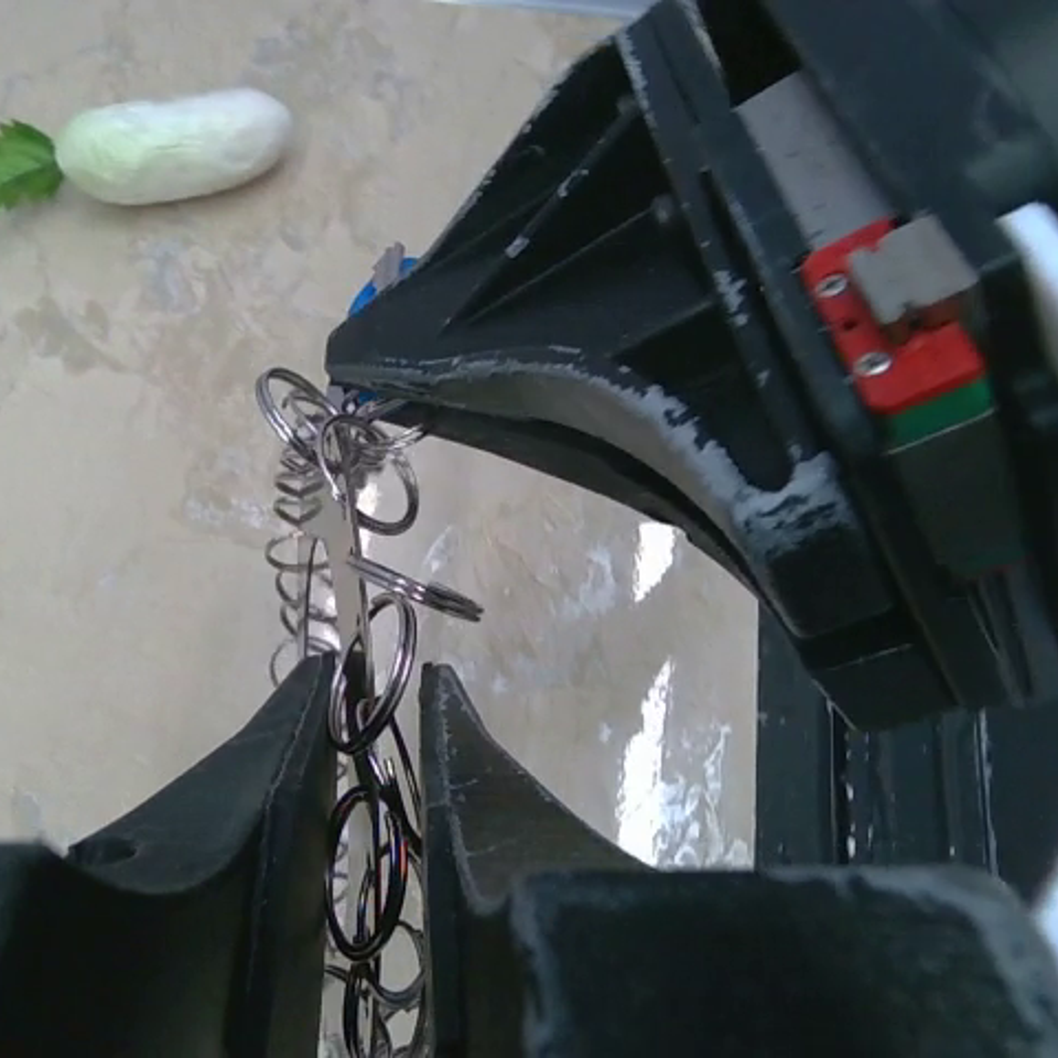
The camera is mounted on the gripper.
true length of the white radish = 13 cm
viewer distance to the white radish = 47 cm
